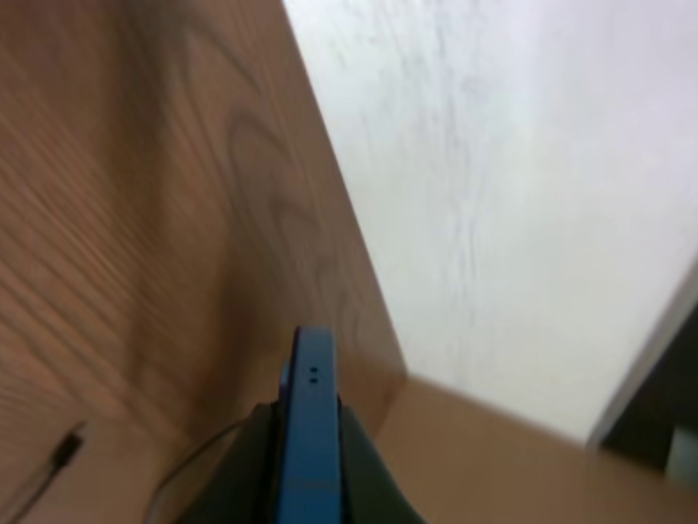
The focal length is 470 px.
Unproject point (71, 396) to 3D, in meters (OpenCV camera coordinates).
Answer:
(-0.200, 0.097, 0.324)

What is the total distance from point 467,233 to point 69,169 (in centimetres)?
41.3

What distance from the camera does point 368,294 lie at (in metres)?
0.748

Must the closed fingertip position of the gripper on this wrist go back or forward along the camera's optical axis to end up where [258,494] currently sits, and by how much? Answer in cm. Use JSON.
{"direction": "back", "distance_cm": 3.2}

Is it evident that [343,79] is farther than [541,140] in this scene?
Yes

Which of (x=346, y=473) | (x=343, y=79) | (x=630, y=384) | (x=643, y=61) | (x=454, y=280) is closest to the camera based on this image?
(x=346, y=473)

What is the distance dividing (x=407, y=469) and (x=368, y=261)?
18.39 inches

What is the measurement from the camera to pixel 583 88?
34.9 cm

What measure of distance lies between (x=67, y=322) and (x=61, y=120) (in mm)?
133

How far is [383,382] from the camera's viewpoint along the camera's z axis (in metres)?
0.932

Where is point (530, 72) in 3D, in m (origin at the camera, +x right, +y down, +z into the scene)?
(0.132, -0.140, 0.358)

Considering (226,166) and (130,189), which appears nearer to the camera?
(130,189)

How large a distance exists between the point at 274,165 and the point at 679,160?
0.326 metres

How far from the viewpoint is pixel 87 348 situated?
0.325m

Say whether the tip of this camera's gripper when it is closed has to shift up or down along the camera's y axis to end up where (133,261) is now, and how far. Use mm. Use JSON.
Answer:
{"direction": "up", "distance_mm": 34}

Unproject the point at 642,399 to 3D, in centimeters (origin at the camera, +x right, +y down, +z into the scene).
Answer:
(44.1, 20.8, 74.9)

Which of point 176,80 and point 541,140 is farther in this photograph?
point 541,140

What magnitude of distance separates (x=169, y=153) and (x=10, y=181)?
0.114m

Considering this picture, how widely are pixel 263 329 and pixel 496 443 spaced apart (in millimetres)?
613

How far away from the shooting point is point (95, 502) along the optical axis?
1.216ft

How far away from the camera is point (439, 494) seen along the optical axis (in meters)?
0.890

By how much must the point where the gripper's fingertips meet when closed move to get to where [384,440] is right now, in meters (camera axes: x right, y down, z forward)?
(0.080, 0.331, 0.881)

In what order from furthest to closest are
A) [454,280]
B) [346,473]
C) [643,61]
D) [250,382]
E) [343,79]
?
[454,280] > [250,382] > [343,79] > [643,61] > [346,473]

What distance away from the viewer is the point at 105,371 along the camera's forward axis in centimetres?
34.3

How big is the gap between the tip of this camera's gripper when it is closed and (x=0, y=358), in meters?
0.273

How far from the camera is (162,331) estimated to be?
1.259 ft

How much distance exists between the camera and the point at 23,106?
248 millimetres
